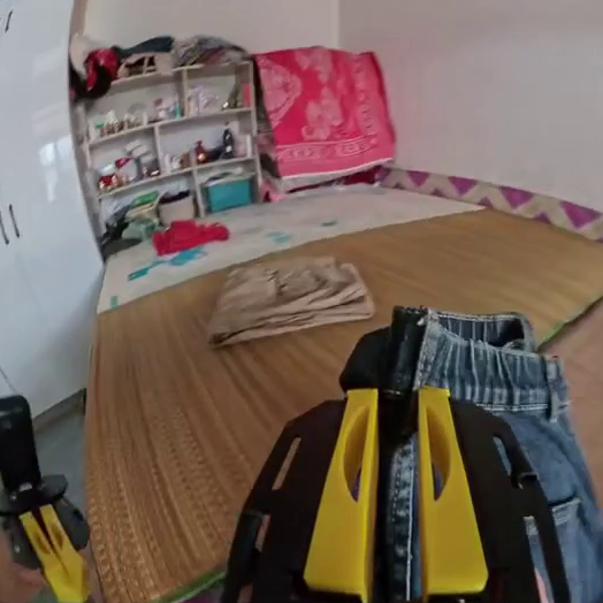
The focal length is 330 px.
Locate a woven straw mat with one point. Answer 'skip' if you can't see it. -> (192, 425)
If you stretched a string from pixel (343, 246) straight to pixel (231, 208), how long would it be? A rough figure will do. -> roughly 5 feet
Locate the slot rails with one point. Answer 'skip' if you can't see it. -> skip
